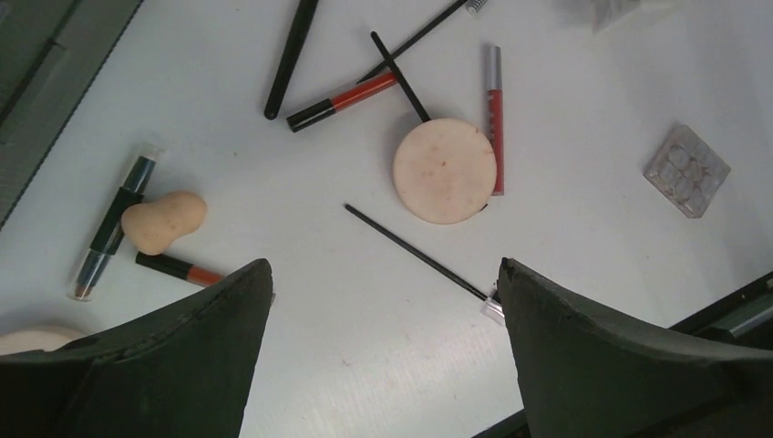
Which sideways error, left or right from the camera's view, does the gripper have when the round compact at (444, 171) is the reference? left
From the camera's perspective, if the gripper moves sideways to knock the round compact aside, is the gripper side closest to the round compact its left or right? right
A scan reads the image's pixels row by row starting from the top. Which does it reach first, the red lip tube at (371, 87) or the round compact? the red lip tube
